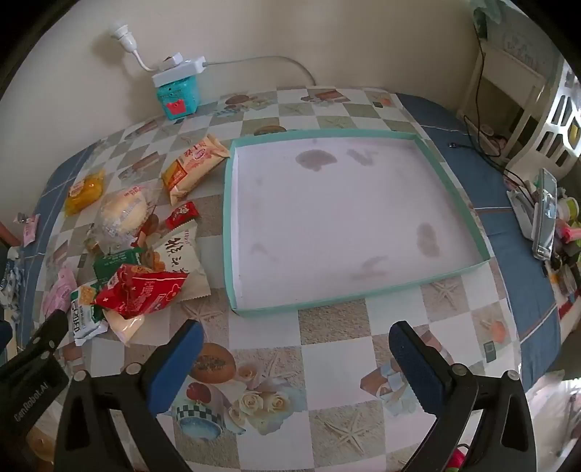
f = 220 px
From this vantage point, how far off is the point at (x=420, y=105)?
a: 67 centimetres
b: 41 centimetres
c: 112 centimetres
b: 41 centimetres
Between the point at (x=485, y=258) and the point at (x=430, y=102), what's closest to the camera?
a: the point at (x=430, y=102)
b: the point at (x=485, y=258)
b: the point at (x=485, y=258)
What's the camera's distance to the point at (x=263, y=173)?
a: 218 centimetres
b: 28 centimetres
c: 110 centimetres
d: 55 centimetres
b: 28 centimetres
Tell me the distance between the point at (x=306, y=393) and the point at (x=263, y=173).
a: 26 centimetres
b: 106 centimetres
c: 53 centimetres
a: 26 centimetres
Find the real distance, not the image one, between the point at (x=430, y=102) and the point at (x=485, y=258).
a: 85 centimetres
b: 51 centimetres
b: 51 centimetres
Can you measure the point at (x=420, y=105) to the point at (x=351, y=385)?
a: 62 centimetres
b: 18 centimetres
c: 114 centimetres
d: 33 centimetres
a: 62 centimetres
What depth would a depth sensor at the camera report for the point at (x=446, y=330)?
a: 19 centimetres
b: 13 centimetres
a: 19 centimetres
